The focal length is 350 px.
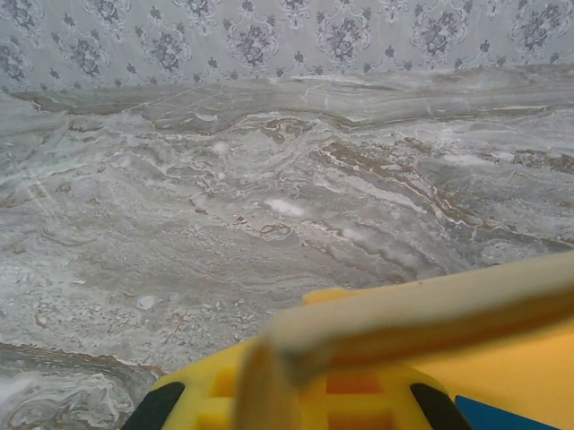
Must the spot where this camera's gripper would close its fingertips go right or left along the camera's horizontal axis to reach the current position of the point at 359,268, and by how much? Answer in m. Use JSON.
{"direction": "right", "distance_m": 0.041}

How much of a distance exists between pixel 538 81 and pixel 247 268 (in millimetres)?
387

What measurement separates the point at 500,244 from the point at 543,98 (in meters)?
0.231

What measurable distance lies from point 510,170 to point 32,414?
13.52 inches

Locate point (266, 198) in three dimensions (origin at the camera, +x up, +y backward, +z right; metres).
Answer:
(0.013, -0.275, -0.019)

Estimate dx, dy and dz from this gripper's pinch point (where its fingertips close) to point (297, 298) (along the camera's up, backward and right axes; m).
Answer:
(-0.013, -0.112, 0.002)

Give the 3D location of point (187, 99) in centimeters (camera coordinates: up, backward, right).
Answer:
(14.0, -42.5, -12.5)

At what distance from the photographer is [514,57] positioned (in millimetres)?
439

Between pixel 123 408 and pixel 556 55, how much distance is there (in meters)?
0.571

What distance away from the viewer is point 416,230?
237 millimetres

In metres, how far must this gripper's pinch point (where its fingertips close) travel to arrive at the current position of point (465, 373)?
0.107

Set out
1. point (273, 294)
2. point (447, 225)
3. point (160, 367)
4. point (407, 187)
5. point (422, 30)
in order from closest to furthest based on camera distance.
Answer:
1. point (160, 367)
2. point (273, 294)
3. point (447, 225)
4. point (407, 187)
5. point (422, 30)

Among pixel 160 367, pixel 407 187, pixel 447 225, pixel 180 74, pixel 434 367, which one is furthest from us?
pixel 180 74

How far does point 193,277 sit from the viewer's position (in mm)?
223

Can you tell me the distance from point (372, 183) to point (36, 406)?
24.8 cm

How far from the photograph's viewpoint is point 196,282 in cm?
22.0

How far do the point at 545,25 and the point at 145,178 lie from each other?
1.586 feet

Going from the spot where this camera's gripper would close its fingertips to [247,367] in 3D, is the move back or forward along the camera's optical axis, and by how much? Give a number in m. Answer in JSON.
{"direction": "back", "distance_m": 0.023}

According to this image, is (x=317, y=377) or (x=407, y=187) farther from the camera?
(x=407, y=187)

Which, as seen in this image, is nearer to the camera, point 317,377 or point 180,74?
point 317,377

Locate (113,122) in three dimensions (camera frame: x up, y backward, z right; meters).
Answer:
(0.106, -0.398, -0.203)

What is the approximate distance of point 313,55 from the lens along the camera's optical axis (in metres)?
0.453

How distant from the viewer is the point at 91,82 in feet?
1.637

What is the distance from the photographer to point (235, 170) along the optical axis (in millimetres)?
306

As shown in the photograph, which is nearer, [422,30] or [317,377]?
[317,377]

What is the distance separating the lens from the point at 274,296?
0.681 feet

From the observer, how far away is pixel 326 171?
29.4 cm
